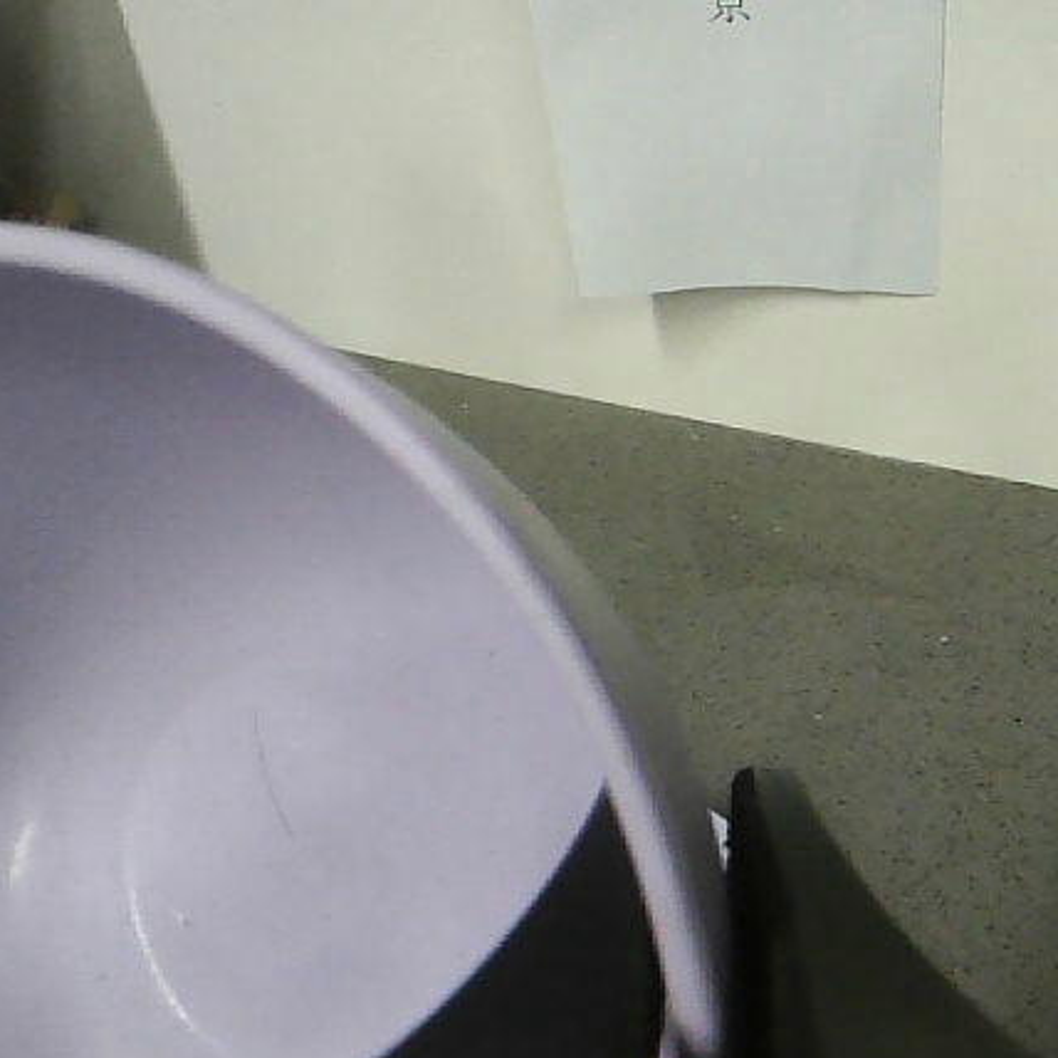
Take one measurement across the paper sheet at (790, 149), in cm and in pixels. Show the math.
Physical size: about 20.4 cm
Opposite edges: (554, 149), (940, 149)
Apparent size = 940 - 554 = 386 px
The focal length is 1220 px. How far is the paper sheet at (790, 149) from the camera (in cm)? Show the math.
Distance from the camera = focal length * physical size / apparent size = 1220 * 20.4 / 386 = 64.5 cm
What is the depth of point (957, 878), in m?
0.52
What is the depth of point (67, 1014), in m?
0.15
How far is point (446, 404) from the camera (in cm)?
87.1
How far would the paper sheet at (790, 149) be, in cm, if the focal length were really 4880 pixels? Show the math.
Distance from the camera = focal length * physical size / apparent size = 4880 * 20.4 / 386 = 257.9 cm
